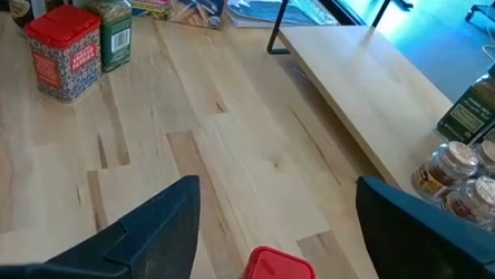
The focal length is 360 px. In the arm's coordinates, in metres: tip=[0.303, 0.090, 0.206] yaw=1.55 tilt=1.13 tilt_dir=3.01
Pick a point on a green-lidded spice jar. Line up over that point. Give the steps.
Green-lidded spice jar: pixel (493, 93)
Going straight down, the gripper lands: below the image
Error right in the image ≈ 0.292 m
Error up in the image ≈ 0.241 m
Image right, in the arm's axes = (cos(yaw), sin(yaw)) = (cos(1.55), sin(1.55)) = (0.021, 1.000)
Image up, in the arm's axes = (-sin(yaw), cos(yaw)) = (-1.000, 0.021)
Move = error right × image right + error up × image up = 0.292 × (0.021, 1.000) + 0.241 × (-1.000, 0.021) = (-0.235, 0.297) m
Goal = tip + move = (0.303, 0.090) + (-0.235, 0.297) = (0.068, 0.387) m
Distance to move = √((-0.235)² + 0.297²) = 0.379 m
Already lined up (within 0.02 m)? 0.379 ≥ 0.02, so no
